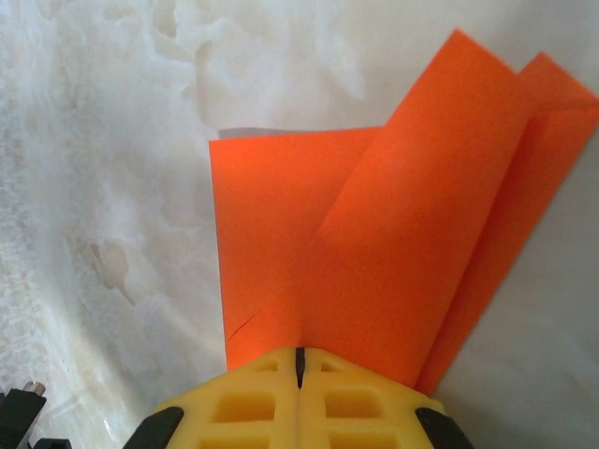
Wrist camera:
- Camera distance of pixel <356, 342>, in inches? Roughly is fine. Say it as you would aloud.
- three inches
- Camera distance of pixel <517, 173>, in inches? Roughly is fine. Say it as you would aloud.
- two inches
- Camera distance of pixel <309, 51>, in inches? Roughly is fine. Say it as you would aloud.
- three inches
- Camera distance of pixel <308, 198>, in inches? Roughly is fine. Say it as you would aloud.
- three inches
